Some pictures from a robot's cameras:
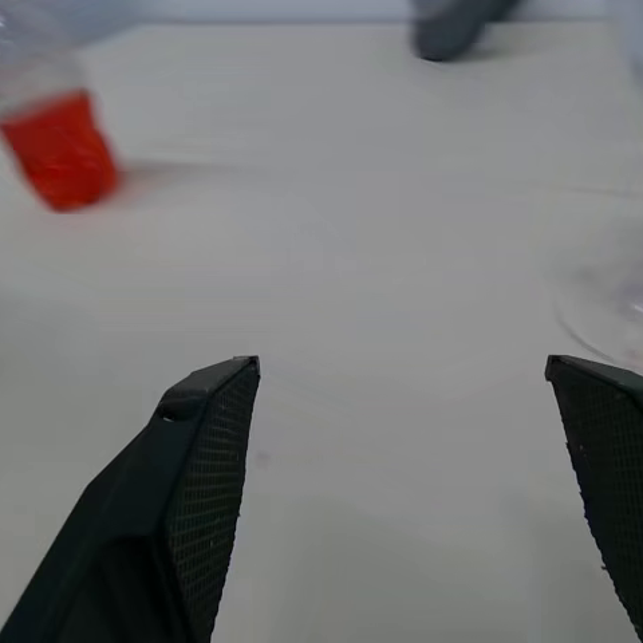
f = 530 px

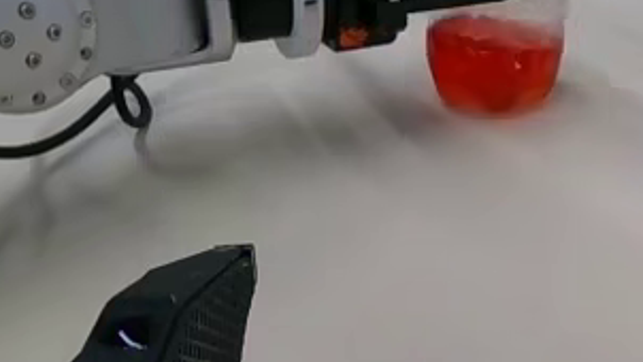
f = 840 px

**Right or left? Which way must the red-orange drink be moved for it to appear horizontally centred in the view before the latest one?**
Right

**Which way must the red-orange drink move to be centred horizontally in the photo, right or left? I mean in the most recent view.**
Left

